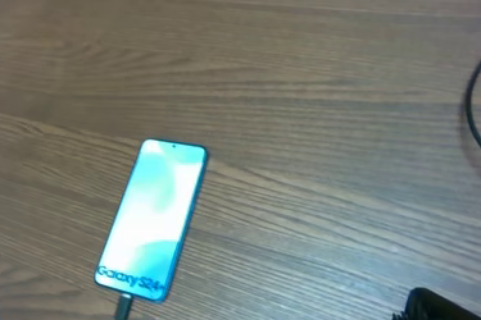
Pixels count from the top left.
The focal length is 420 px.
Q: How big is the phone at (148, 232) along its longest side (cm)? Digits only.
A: 15.6
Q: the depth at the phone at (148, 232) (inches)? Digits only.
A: 16.0
